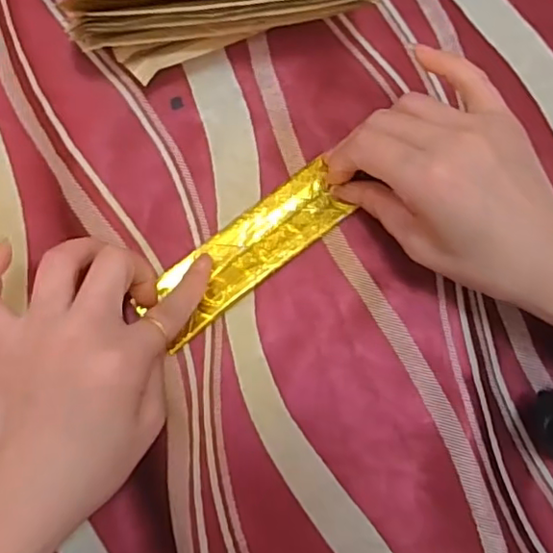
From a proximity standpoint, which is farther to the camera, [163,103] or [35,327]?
[163,103]

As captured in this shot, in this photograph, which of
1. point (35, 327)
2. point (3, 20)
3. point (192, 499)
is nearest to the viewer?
point (35, 327)

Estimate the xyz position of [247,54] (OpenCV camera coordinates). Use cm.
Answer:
(-1.6, -12.4, 33.4)

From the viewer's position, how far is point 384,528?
30.9 cm

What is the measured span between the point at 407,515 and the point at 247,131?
0.217m

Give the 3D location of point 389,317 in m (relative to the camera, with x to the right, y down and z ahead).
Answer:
(0.061, 0.022, 0.323)

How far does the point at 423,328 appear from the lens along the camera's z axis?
0.324m

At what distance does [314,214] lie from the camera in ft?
1.065

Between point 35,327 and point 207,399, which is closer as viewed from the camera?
point 35,327

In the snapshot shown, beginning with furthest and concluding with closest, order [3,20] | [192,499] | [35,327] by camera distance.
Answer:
[3,20]
[192,499]
[35,327]

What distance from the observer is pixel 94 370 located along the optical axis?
25.4cm

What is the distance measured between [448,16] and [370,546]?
29.3 centimetres

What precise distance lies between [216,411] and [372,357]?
86 mm

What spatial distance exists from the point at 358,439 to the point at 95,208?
0.182 meters

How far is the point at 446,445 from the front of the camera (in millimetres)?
312

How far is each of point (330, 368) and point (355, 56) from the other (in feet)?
0.578

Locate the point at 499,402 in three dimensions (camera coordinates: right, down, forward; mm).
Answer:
(118, 67, 321)

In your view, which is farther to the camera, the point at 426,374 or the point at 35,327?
the point at 426,374

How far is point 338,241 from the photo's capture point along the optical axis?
32.7 centimetres

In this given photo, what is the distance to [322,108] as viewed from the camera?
0.337 metres

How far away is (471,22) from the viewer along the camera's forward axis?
0.351 m

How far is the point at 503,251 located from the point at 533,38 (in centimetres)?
15.7

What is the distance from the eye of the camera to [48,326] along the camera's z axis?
0.259 metres
